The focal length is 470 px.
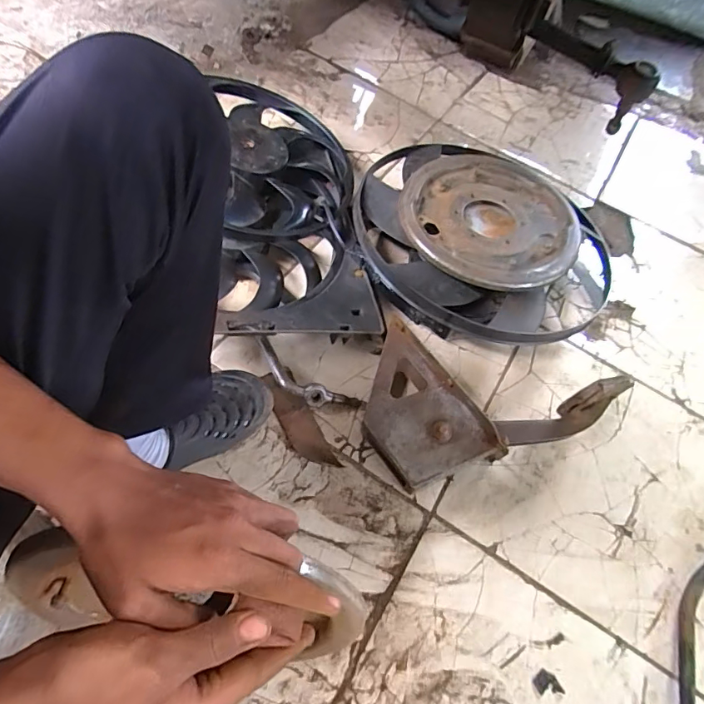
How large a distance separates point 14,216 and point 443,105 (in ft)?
3.152

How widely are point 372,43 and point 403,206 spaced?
603mm

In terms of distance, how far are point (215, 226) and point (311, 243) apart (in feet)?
1.516

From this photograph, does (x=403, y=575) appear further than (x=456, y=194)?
No

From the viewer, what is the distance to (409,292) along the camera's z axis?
69.3 cm

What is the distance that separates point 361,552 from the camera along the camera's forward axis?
605 millimetres

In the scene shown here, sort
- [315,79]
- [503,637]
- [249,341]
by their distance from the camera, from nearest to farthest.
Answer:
[503,637]
[249,341]
[315,79]

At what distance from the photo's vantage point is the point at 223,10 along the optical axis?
3.472ft

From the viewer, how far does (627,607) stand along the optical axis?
1.965 ft

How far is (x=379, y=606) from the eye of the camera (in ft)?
1.894

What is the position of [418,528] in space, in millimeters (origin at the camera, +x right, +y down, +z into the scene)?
(90, 237, 626)

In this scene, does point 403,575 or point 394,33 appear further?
point 394,33

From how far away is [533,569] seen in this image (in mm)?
614

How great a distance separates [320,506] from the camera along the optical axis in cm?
62.8

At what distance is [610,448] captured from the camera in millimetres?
703

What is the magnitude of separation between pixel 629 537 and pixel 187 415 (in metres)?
0.611

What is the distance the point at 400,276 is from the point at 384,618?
0.455 meters

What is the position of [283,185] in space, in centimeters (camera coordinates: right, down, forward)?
(-11.3, -27.4, 76.8)

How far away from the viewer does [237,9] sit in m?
1.081

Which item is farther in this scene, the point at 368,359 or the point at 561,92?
the point at 561,92

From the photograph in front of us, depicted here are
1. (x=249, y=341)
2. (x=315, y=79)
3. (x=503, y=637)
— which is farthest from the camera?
(x=315, y=79)

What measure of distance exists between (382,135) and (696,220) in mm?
671

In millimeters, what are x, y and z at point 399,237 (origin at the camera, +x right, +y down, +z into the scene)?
(77, -188, 766)
